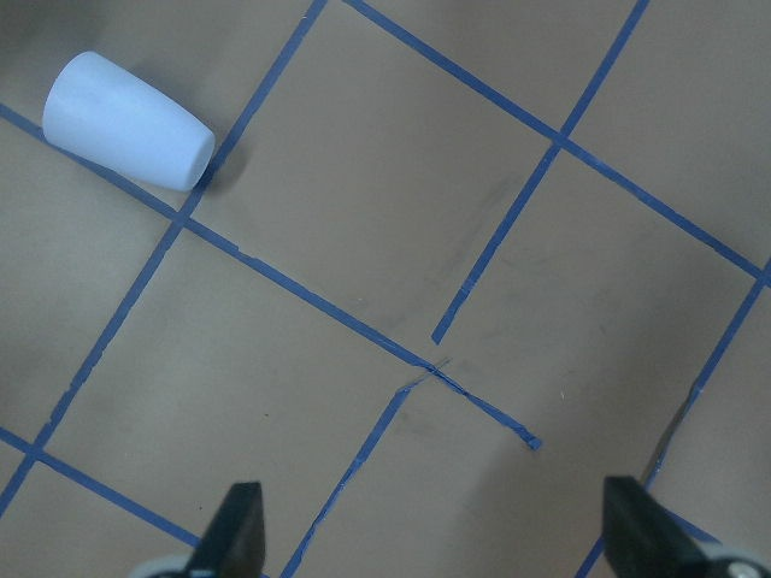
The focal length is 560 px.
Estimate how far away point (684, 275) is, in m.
0.522
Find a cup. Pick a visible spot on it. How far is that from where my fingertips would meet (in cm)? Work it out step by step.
Where the fingertips would meet: at (429, 490), depth ≈ 16.0 cm
Cup: at (103, 114), depth ≈ 40.9 cm
Forward = object depth − fingertip depth = 40.9 − 16.0 = 24.9 cm
Right of the fingertips ≈ -22.0 cm
Down from the fingertips ≈ -18.5 cm
Straight-line distance = √(forward² + right² + down²) = √(24.9² + (-22.0)² + (-18.5)²) = 38.0 cm
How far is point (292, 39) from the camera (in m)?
0.483
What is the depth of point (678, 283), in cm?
52.2
